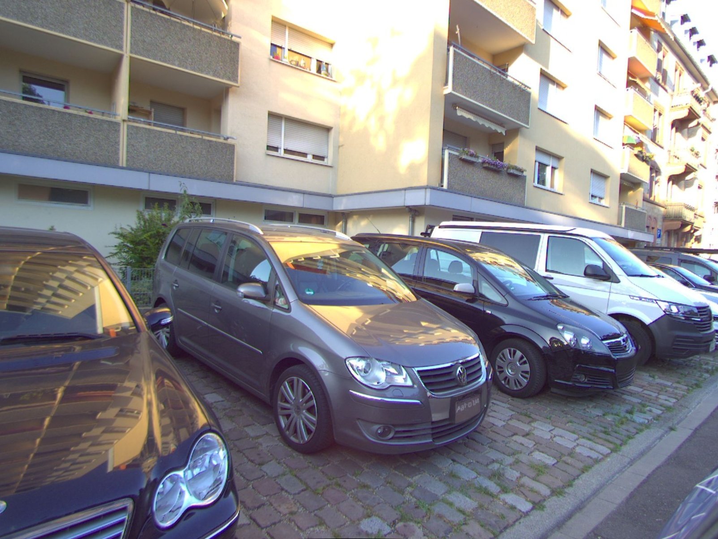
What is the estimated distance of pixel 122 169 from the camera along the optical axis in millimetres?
10455

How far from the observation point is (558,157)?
17.9 metres

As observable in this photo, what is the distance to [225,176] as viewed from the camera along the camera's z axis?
12.3 metres

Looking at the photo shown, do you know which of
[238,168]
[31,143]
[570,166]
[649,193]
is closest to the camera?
[31,143]

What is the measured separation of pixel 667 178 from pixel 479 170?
21.0 metres

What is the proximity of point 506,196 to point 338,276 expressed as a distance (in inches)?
414

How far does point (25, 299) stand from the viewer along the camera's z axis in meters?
3.07

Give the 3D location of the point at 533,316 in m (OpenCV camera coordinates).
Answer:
(1.89, 0.49, 4.87)

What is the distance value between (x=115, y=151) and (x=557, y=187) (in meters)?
15.6

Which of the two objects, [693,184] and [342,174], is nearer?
[342,174]

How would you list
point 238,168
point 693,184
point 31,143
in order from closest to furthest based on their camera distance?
point 31,143, point 238,168, point 693,184

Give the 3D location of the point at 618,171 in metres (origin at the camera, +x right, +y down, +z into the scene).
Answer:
(12.58, -4.58, 21.76)

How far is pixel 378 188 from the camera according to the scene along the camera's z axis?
12.7m

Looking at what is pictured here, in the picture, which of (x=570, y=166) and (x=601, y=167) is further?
(x=601, y=167)

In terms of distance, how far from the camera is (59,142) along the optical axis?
9898 millimetres

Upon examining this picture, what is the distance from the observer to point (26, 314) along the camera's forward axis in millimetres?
3057

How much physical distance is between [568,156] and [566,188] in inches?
48.5

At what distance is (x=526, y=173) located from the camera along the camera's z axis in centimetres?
1515

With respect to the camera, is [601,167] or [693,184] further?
[693,184]

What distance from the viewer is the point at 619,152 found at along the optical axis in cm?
2170

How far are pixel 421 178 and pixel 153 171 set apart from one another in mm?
6978

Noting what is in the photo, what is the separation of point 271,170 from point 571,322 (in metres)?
10.7

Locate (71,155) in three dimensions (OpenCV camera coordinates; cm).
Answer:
(-657, -250, 1005)
